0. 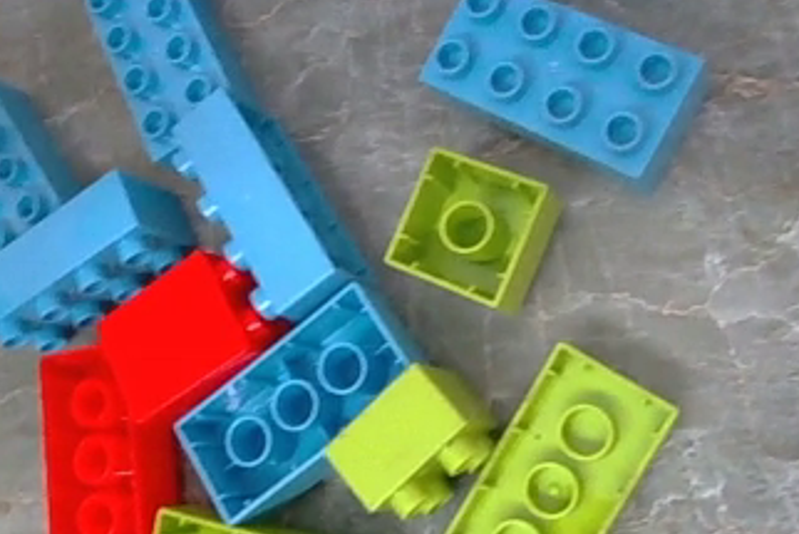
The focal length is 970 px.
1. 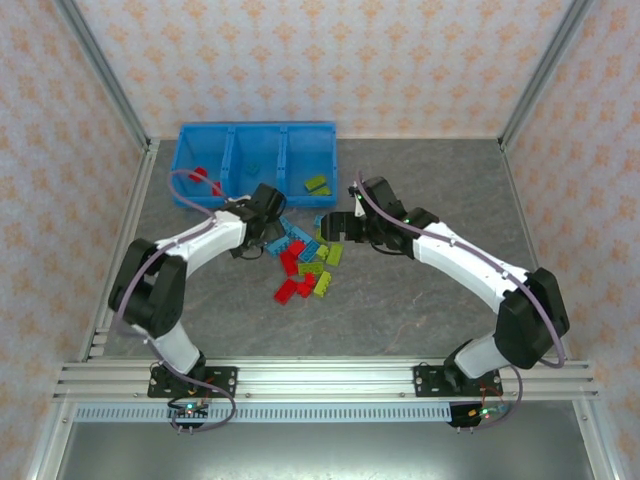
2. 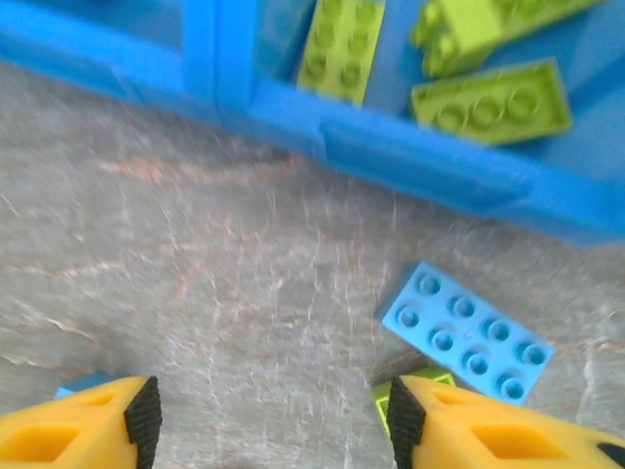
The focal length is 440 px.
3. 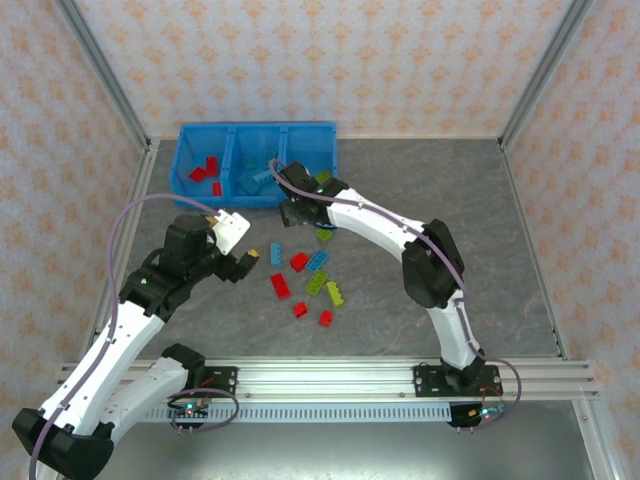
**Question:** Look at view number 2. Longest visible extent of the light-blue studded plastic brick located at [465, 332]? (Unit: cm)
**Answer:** 7 centimeters

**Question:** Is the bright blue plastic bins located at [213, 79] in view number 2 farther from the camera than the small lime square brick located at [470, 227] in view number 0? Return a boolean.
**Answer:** false

